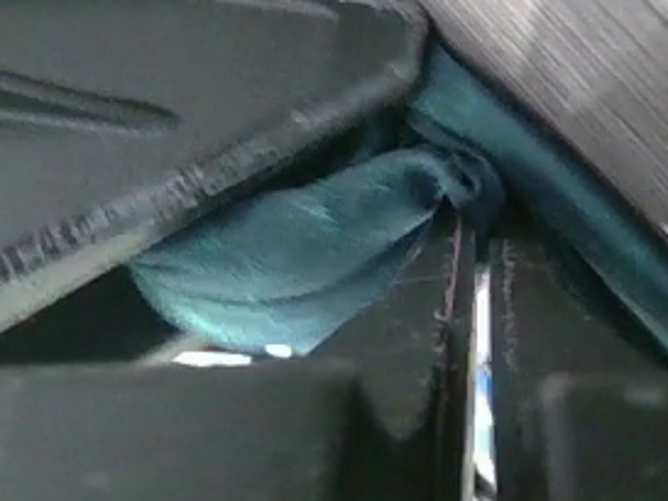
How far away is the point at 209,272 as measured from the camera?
141mm

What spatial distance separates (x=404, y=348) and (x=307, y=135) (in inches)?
1.81

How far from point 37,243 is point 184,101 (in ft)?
0.082

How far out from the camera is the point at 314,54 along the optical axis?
132 mm

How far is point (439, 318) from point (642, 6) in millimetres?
37

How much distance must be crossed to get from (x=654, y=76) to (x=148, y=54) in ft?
0.238

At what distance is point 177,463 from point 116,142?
0.315ft

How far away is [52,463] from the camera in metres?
0.036

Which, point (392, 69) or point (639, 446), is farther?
point (392, 69)

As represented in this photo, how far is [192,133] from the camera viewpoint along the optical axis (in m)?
0.129

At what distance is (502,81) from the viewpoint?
0.126 m

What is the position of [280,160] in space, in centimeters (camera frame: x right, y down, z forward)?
(-0.7, -1.2, 13.1)

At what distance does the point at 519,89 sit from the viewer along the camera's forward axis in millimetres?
123

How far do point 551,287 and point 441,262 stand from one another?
1.6 centimetres

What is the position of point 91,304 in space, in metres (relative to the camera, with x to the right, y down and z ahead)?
(-0.039, 0.008, 0.170)

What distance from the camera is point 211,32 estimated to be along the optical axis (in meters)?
0.134

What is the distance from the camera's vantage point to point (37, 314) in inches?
6.65

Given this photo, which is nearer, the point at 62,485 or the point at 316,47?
the point at 62,485

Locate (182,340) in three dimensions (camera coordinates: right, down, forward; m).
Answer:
(-0.025, 0.015, 0.170)

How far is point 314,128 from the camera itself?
12.9 cm
